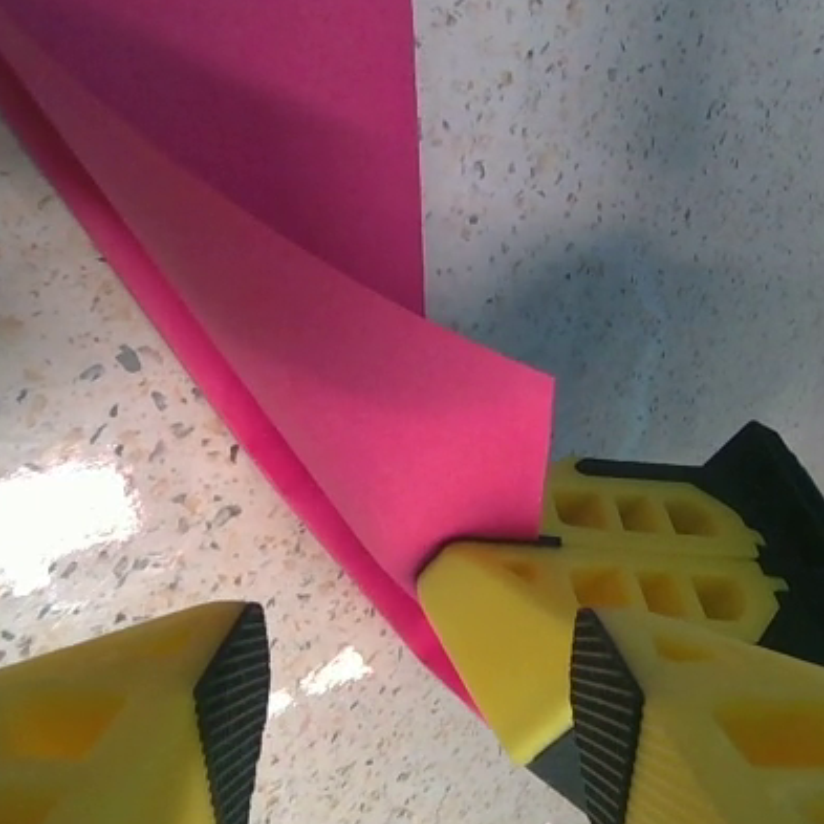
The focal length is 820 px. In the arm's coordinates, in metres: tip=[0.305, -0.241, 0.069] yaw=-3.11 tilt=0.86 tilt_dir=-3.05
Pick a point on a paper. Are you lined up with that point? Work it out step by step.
Paper: at (206, 87)
Spot straight below the gripper: (137, 458)
Error right in the picture ≈ 0.020 m
Error up in the picture ≈ 0.054 m
Picture right, in the arm's axes = (cos(yaw), sin(yaw)) = (cos(-3.11), sin(-3.11)) = (-1.000, -0.032)
Picture up, in the arm's axes = (-sin(yaw), cos(yaw)) = (0.032, -1.000)
Move = error right · picture right + error up · picture up = 0.020 · (-1.000, -0.032) + 0.054 · (0.032, -1.000) = (-0.018, -0.055) m
Target = tip + move = (0.305, -0.241) + (-0.018, -0.055) = (0.287, -0.296) m
Distance to move = √((-0.018)² + (-0.055)²) = 0.058 m
Lined up (within 0.02 m)? 0.058 ≥ 0.02, so no
